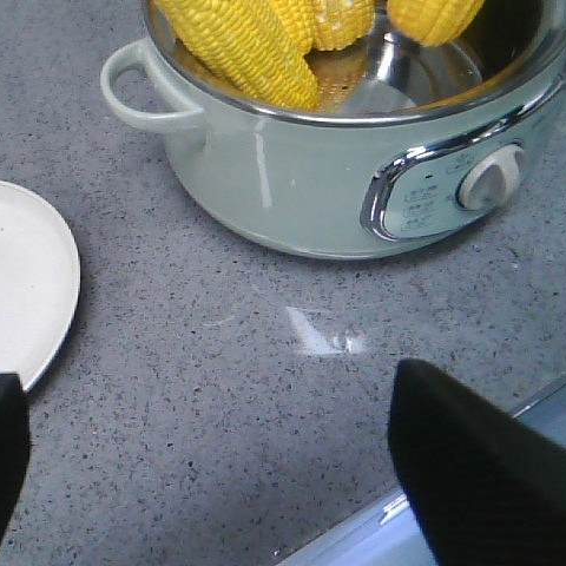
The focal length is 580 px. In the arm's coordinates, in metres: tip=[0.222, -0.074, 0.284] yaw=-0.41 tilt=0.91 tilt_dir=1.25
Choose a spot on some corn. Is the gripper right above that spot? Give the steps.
Corn: at (432, 22)
Going straight down, the gripper lands at: (246, 525)
Gap right in the picture ~ 0.118 m
Gap up in the picture ~ 0.248 m
Picture right, in the arm's axes = (cos(yaw), sin(yaw)) = (cos(-0.41), sin(-0.41)) = (0.917, -0.399)
Picture up, in the arm's axes = (-sin(yaw), cos(yaw)) = (0.399, 0.917)
Move = gap right * picture right + gap up * picture up = 0.118 * (0.917, -0.399) + 0.248 * (0.399, 0.917) = (0.207, 0.180) m
Goal = tip + move = (0.222, -0.074) + (0.207, 0.180) = (0.429, 0.106) m
Distance to move = sqrt(0.207**2 + 0.180**2) = 0.274 m
Lined up (within 0.02 m)? 0.274 >= 0.02, so no
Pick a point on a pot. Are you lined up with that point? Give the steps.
Pot: at (435, 138)
Going straight down, the gripper lands at: (246, 525)
Gap right in the picture ~ 0.098 m
Gap up in the picture ~ 0.151 m
Picture right, in the arm's axes = (cos(yaw), sin(yaw)) = (cos(-0.41), sin(-0.41)) = (0.917, -0.399)
Picture up, in the arm's axes = (-sin(yaw), cos(yaw)) = (0.399, 0.917)
Move = gap right * picture right + gap up * picture up = 0.098 * (0.917, -0.399) + 0.151 * (0.399, 0.917) = (0.150, 0.099) m
Goal = tip + move = (0.222, -0.074) + (0.150, 0.099) = (0.372, 0.025) m
Distance to move = sqrt(0.150**2 + 0.099**2) = 0.180 m
Lined up (within 0.02 m)? 0.180 >= 0.02, so no
